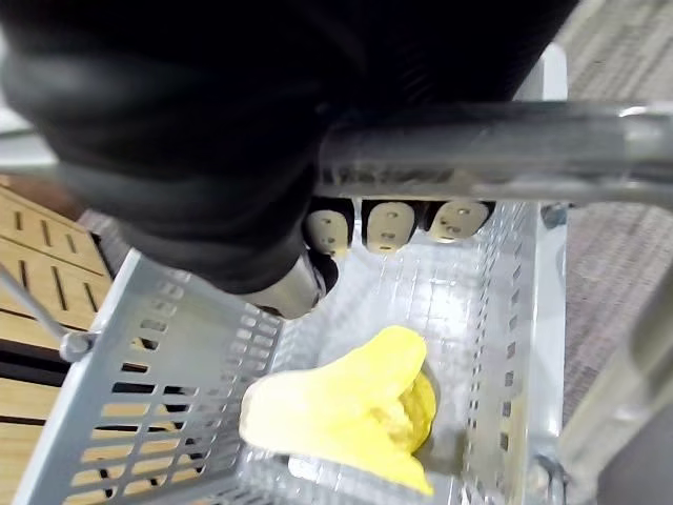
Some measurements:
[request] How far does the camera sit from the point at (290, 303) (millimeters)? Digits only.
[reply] 100
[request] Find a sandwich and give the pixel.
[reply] Not in the image.
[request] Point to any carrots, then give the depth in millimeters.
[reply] Can't see any carrots.
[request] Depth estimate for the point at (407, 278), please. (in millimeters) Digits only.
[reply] 371
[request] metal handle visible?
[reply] Yes.
